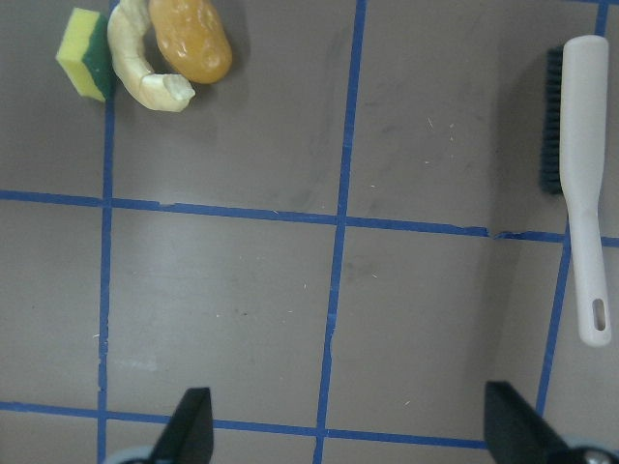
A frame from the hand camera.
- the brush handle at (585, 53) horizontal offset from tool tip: right: 0.226 m
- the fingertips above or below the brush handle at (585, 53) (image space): below
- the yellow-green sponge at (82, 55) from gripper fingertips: 0.386 m
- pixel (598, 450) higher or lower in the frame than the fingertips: lower
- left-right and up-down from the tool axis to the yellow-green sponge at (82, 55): left: 0.218 m, then up: 0.191 m
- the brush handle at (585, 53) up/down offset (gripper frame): up: 0.191 m
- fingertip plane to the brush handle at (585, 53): 0.255 m
